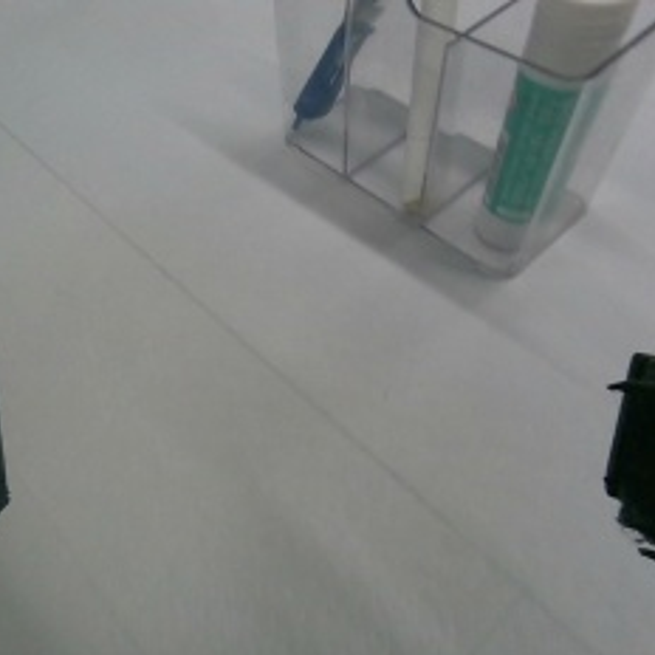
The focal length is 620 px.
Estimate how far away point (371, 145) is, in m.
0.24
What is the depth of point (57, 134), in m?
0.32
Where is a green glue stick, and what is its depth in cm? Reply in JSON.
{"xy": [540, 111], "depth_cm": 17.6}
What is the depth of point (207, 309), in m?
0.24
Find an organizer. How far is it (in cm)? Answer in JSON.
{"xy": [461, 100], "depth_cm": 19.4}
